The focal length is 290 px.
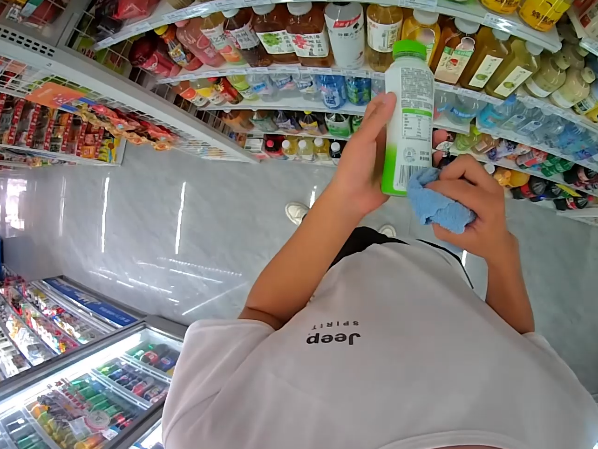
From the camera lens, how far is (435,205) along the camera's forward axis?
0.796 feet

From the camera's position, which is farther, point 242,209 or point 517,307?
point 242,209

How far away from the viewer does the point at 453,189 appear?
24.4cm

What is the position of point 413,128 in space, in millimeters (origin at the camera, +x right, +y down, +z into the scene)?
(118, -104, 275)

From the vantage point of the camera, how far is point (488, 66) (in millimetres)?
373

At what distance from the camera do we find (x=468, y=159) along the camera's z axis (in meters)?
0.247

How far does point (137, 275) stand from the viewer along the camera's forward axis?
1.906 metres

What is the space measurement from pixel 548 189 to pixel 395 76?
4.127 feet

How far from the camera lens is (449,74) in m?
0.450

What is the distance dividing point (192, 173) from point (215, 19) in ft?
4.471

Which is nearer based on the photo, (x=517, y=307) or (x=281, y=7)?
(x=517, y=307)

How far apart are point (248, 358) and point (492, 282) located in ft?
1.082

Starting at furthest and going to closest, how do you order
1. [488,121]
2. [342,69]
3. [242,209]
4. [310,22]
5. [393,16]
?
[242,209]
[488,121]
[342,69]
[310,22]
[393,16]

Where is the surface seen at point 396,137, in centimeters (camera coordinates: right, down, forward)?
(10.2, -9.6, 28.6)

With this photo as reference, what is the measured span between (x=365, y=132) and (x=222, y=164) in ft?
4.770

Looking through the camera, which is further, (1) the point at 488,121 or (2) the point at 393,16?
(1) the point at 488,121

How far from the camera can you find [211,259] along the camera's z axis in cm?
176.7

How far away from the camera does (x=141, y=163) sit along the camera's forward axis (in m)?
1.851

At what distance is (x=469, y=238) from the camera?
0.858ft

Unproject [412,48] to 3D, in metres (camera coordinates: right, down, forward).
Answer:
(0.122, -0.209, 0.267)

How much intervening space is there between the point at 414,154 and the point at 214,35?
48.9 centimetres

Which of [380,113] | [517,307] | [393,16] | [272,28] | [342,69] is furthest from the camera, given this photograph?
[342,69]

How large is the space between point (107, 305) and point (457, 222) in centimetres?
229.8
